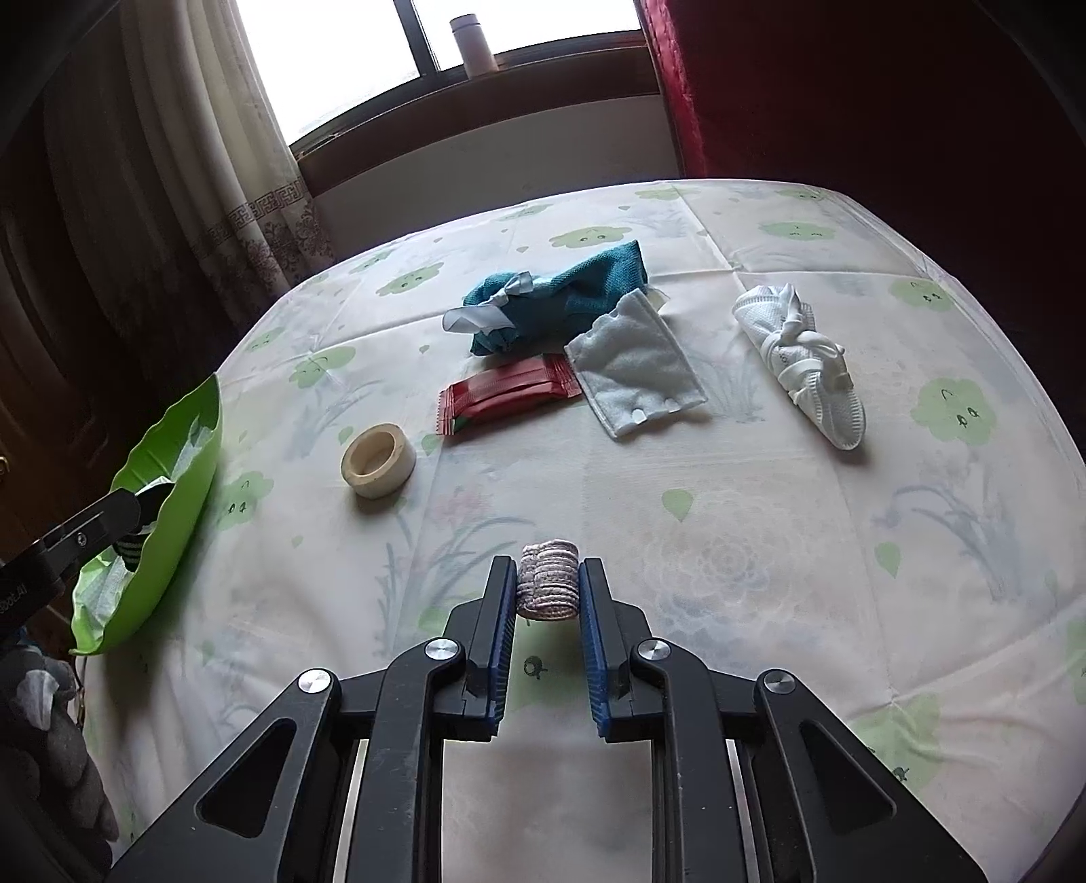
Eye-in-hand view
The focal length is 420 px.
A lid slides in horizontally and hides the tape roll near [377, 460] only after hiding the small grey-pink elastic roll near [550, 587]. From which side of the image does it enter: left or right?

right

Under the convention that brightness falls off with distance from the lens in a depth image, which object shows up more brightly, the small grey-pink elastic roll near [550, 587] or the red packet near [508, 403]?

the small grey-pink elastic roll

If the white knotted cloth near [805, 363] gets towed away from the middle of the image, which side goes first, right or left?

right

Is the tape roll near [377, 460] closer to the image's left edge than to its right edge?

yes

